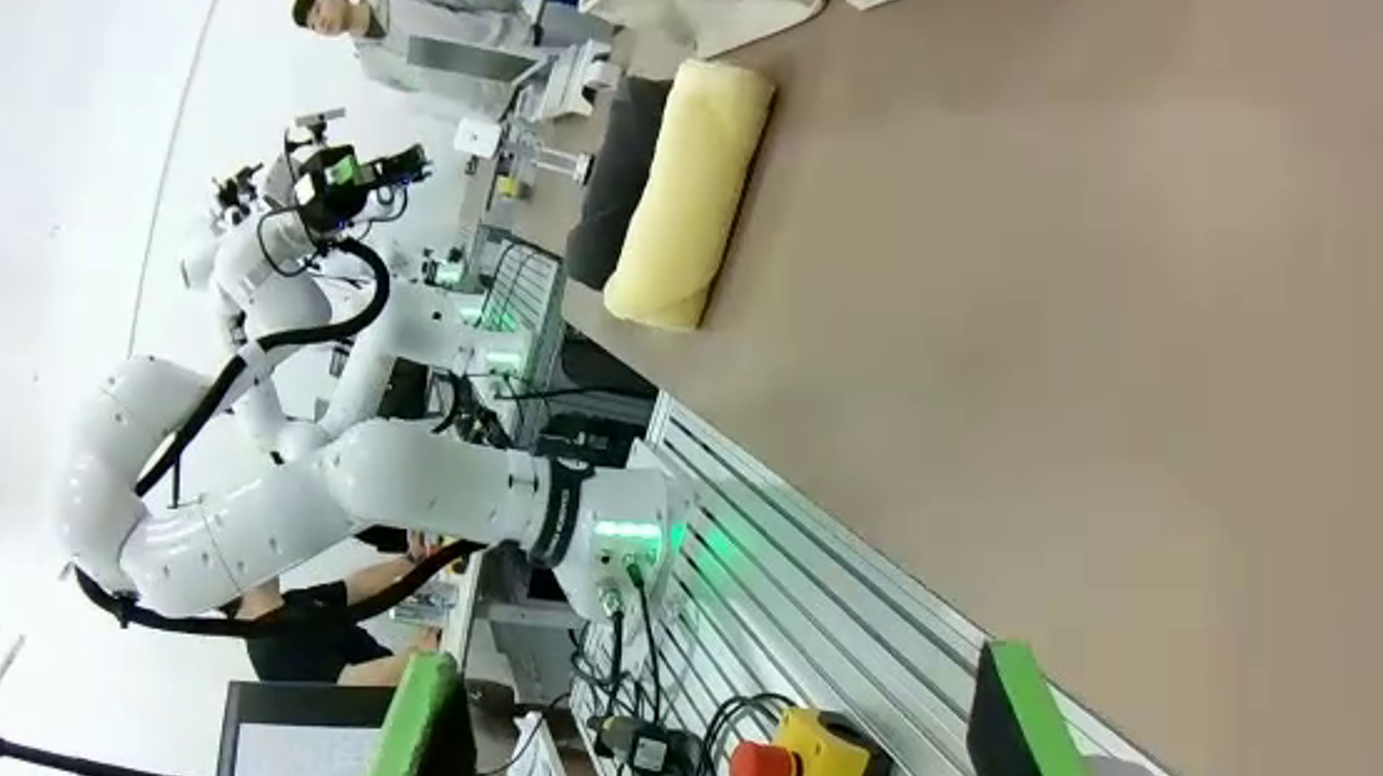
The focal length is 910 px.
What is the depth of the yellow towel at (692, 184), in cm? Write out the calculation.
Real size: about 20.8 cm
Endpoints: (646, 323), (732, 65)
Size in the image = sqrt((732 - 646)^2 + (323 - 65)^2) = 272 px
Distance from the camera = focal length * real size / size in the image = 910 * 20.8 / 272 = 69.6 cm
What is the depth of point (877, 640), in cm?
67.5
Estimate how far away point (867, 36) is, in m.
0.562
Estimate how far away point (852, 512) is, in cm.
47.8
